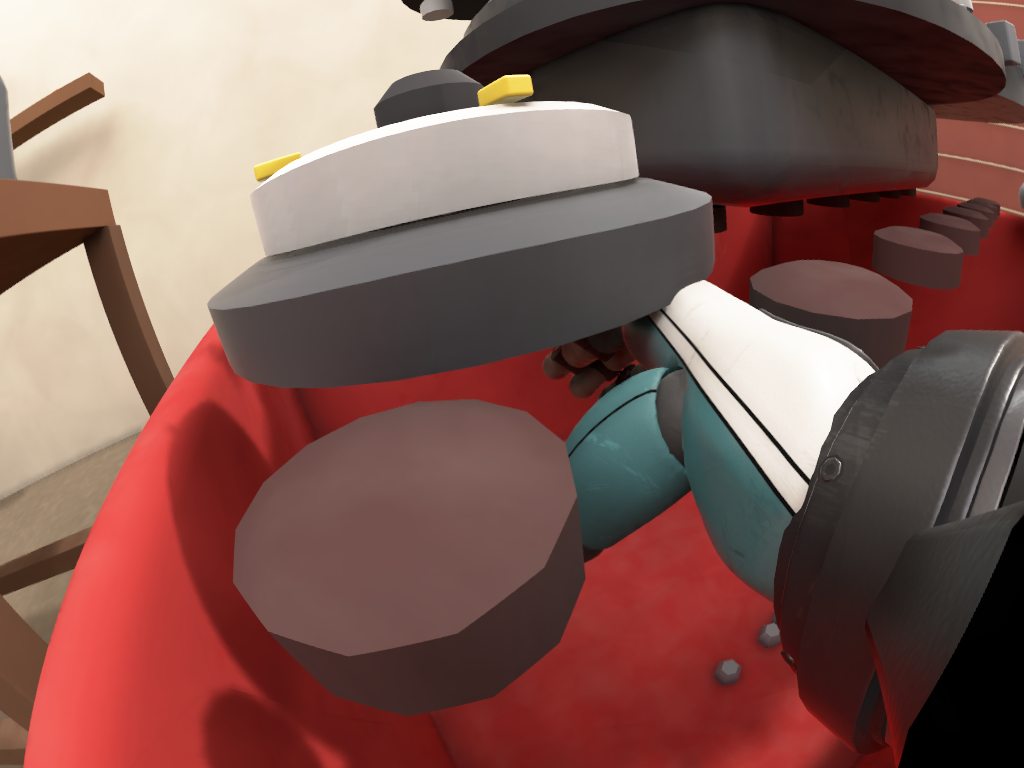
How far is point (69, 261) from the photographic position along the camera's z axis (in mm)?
1018

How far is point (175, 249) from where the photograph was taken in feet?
4.076

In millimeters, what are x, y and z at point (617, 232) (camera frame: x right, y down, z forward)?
(22, -32, 88)

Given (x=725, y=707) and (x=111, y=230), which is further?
(x=111, y=230)

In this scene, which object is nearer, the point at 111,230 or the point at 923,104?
the point at 923,104

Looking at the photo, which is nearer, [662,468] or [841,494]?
[841,494]

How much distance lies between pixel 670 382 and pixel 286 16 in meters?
1.917

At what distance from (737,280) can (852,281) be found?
3.177 ft

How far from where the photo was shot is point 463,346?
0.291 ft

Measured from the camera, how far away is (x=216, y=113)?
44.67 inches

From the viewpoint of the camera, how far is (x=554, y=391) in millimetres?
787

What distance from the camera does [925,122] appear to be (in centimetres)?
32.0

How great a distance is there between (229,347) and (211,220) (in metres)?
1.653

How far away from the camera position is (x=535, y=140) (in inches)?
3.86

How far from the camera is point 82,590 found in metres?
0.065

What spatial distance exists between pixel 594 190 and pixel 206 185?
1.712 meters

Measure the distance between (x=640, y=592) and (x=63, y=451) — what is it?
7.227ft

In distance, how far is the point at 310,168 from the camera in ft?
0.314

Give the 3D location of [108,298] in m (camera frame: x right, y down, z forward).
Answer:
(-0.572, -0.121, 0.433)

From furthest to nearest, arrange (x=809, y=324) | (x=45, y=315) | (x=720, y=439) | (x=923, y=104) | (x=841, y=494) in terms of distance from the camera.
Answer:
(x=45, y=315) > (x=923, y=104) > (x=809, y=324) > (x=720, y=439) > (x=841, y=494)

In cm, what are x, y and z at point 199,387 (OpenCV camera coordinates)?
(-16.7, 0.2, 19.5)

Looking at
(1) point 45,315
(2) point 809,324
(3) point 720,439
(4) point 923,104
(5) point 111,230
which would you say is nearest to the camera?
(3) point 720,439
